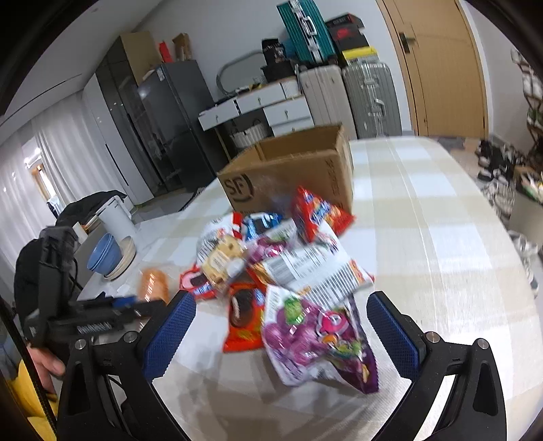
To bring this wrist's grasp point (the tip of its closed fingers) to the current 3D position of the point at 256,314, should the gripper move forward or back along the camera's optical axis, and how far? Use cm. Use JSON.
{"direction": "forward", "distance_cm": 6.2}

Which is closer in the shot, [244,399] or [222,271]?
[244,399]

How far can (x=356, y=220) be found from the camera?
0.294m

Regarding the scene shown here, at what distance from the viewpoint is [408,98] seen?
1.438 meters

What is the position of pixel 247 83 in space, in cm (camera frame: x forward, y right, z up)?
(173.8, -35.5, 159.8)

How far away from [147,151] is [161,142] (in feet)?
1.204

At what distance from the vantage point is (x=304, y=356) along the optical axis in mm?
131

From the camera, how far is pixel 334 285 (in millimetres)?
179

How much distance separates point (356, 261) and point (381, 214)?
0.099 m

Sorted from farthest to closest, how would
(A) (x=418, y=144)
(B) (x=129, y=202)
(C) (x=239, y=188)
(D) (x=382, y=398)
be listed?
(B) (x=129, y=202), (A) (x=418, y=144), (C) (x=239, y=188), (D) (x=382, y=398)

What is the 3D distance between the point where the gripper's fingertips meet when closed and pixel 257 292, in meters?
0.082

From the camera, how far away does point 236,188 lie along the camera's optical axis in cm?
34.2

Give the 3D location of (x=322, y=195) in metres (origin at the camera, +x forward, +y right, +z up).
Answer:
(0.290, 0.058, 0.057)

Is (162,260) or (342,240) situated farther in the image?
(162,260)

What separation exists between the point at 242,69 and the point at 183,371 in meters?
2.404

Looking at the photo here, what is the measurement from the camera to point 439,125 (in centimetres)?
154.5

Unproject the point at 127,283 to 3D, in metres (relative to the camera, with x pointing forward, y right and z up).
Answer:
(0.391, -0.369, -0.116)

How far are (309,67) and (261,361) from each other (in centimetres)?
180.6

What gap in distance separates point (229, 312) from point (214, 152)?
7.148 feet

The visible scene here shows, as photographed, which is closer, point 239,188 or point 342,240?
point 342,240

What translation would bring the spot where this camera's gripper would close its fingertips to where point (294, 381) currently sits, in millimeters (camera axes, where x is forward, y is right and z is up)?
(-16, 8, -60)

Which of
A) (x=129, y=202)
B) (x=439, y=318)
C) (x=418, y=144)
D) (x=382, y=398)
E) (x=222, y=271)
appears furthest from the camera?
(x=129, y=202)

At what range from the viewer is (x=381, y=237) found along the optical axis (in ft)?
0.833

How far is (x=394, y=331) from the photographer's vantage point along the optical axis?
7.3 centimetres

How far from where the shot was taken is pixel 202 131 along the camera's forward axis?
1.868m

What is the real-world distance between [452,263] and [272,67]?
5.935ft

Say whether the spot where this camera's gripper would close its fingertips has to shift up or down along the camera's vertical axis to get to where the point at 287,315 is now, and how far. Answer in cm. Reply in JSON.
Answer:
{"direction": "down", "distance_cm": 2.8}
